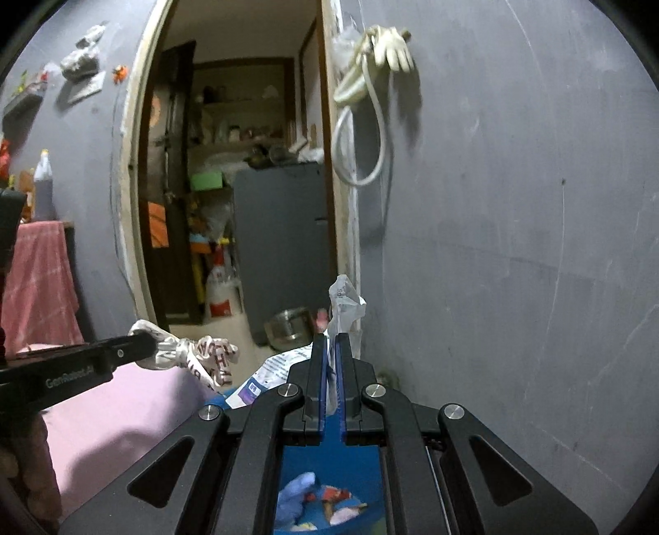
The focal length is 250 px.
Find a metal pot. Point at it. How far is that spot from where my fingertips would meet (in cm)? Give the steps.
Where the fingertips would meet: at (329, 344), depth ≈ 12.9 cm
Metal pot: at (289, 329), depth ≈ 98.8 cm
Ahead = object depth - fingertip depth = 98.8 - 12.9 = 85.9 cm
Right of the fingertips ≈ -15.1 cm
Down from the fingertips ≈ 18.5 cm
Total distance = sqrt(ahead^2 + right^2 + down^2) = sqrt(85.9^2 + (-15.1)^2 + 18.5^2) = 89.2 cm
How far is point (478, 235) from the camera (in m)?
0.451
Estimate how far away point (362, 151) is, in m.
0.746
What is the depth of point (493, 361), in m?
0.429
